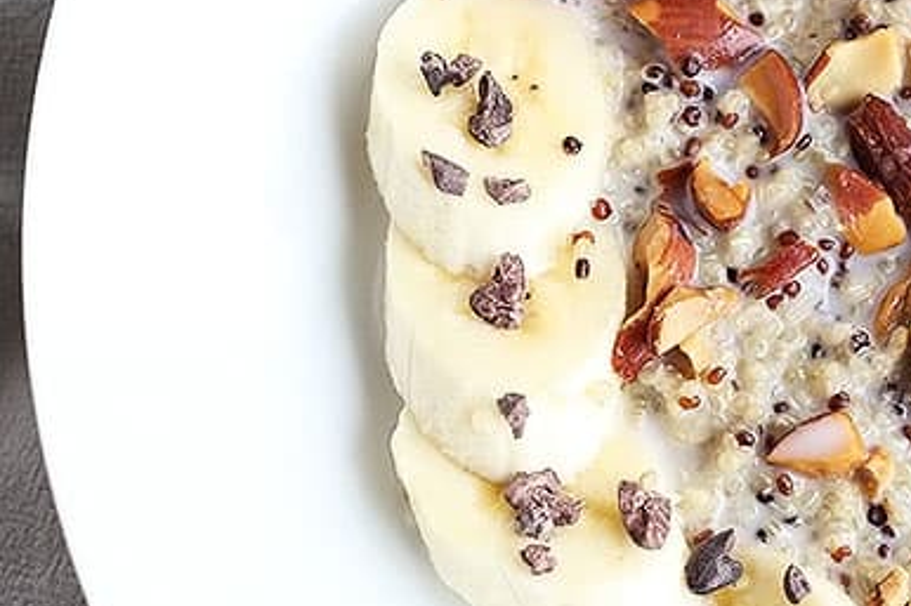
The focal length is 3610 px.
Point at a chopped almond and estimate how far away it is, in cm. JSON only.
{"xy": [652, 288], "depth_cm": 40.8}
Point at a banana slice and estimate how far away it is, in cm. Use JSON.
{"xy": [584, 552], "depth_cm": 39.9}
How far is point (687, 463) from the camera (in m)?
0.41
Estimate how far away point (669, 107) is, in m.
0.41
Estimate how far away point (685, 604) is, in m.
0.40
